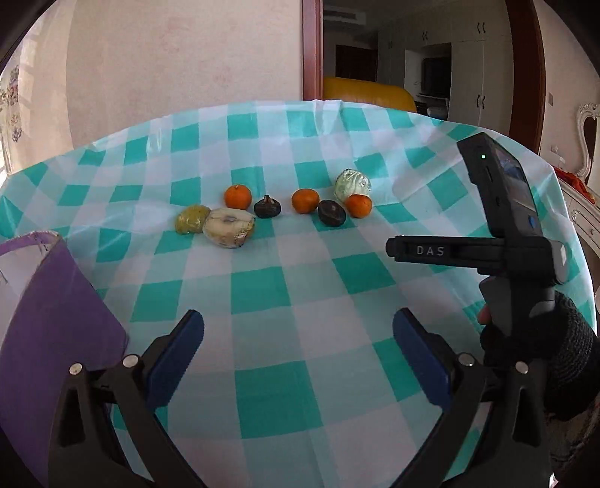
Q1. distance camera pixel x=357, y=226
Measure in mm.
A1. 317mm.

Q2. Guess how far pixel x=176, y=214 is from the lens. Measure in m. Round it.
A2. 0.34m.

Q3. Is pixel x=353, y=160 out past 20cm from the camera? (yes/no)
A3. Yes.

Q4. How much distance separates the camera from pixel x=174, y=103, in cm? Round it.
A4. 62cm.

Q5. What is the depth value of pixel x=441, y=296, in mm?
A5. 210mm.

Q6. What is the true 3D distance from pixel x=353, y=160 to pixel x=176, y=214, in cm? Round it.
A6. 33cm.

